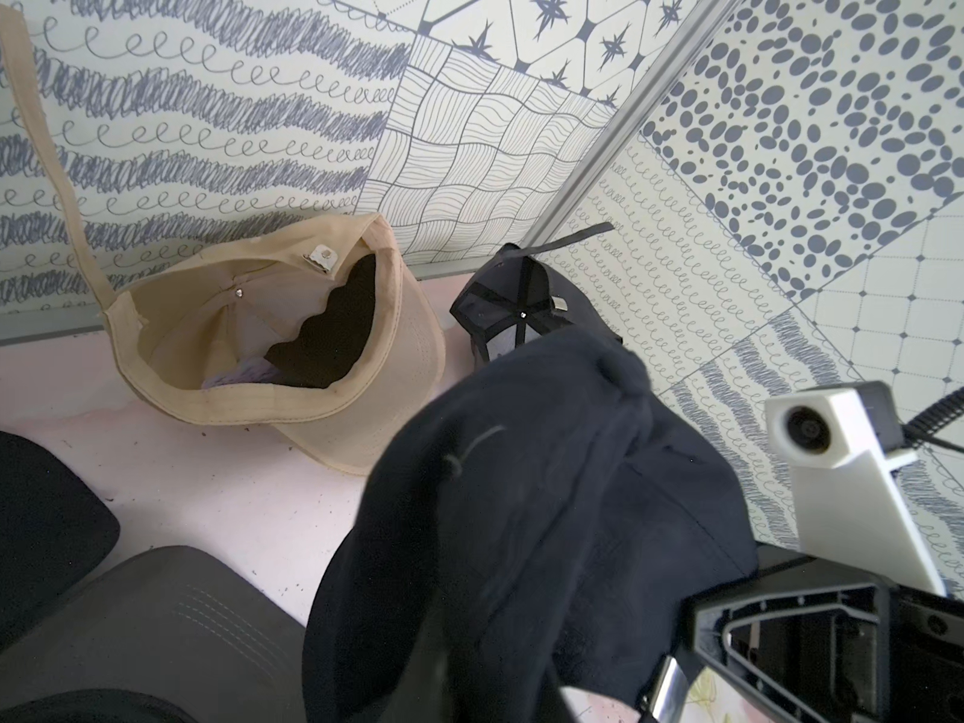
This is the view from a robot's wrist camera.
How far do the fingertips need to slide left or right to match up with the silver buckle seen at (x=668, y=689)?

right by 6.8 centimetres

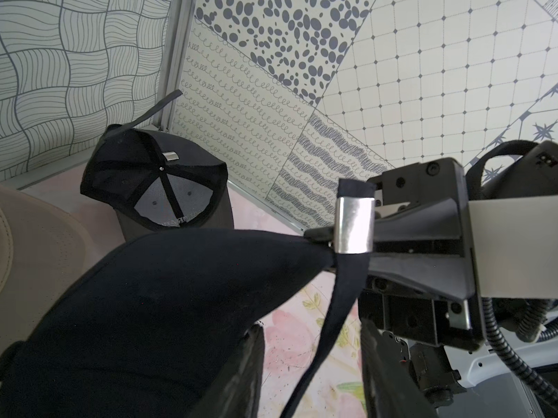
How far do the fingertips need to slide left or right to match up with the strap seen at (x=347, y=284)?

right by 1.3 centimetres

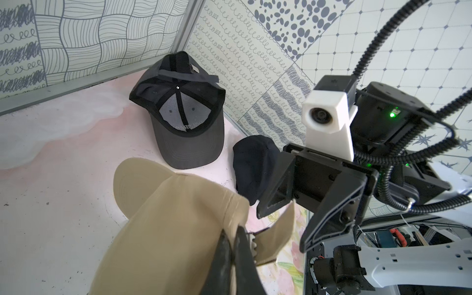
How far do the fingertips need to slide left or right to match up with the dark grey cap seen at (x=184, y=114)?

left by 14.2 centimetres

